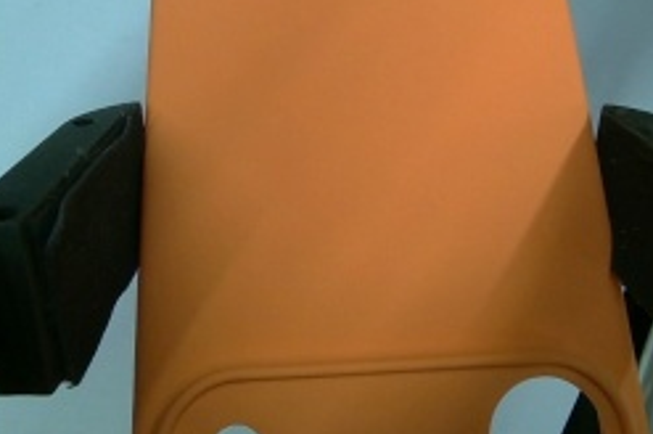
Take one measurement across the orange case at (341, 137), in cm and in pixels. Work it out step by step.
Physical size ≈ 7.1 cm
Edges: (149, 137), (590, 137)
Apparent size = 590 - 149 = 441 px
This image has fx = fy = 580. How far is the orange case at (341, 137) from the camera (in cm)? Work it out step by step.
Distance from the camera = focal length × physical size / apparent size = 580 × 7.1 / 441 = 9.3 cm
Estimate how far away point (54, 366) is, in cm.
7.1
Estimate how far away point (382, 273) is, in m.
0.09
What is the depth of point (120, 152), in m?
0.09
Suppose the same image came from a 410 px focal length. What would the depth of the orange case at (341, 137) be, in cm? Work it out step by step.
Distance from the camera = focal length × physical size / apparent size = 410 × 7.1 / 441 = 6.6 cm
